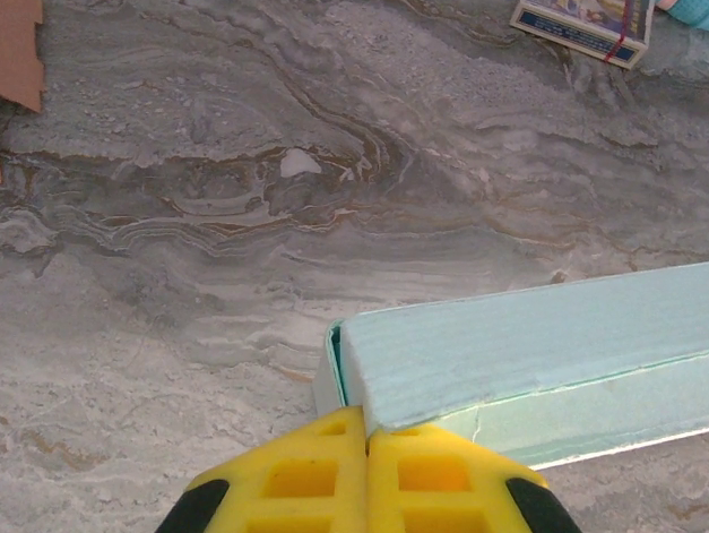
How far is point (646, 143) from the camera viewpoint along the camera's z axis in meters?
0.28

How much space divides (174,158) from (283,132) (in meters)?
0.06

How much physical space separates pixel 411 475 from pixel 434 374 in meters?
0.02

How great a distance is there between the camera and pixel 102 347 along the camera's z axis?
7.67 inches

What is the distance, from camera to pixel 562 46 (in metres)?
0.30

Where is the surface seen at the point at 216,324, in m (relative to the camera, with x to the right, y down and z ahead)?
(-0.063, 0.027, 0.204)

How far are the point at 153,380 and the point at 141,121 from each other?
13.9cm

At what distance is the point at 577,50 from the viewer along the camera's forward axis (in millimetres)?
299

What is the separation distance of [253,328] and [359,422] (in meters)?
0.13

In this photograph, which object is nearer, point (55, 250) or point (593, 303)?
point (593, 303)

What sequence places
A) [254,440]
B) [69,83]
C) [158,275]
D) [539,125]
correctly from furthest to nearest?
[539,125], [69,83], [158,275], [254,440]

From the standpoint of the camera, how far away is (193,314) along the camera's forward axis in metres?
0.20

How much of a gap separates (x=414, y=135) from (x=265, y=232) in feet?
0.34

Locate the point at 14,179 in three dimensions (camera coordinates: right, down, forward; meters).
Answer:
(-0.168, -0.043, 0.219)

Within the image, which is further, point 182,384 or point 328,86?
point 328,86

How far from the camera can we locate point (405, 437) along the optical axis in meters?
0.08

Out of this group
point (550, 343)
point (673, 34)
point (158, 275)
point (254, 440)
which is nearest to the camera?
point (550, 343)

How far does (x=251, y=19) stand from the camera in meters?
0.28

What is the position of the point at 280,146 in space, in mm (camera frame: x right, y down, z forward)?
(-40, -66, 244)

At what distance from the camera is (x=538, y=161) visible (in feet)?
0.85

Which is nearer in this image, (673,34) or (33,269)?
(33,269)

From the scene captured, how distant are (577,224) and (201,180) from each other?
0.677ft

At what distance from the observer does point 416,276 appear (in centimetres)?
22.5
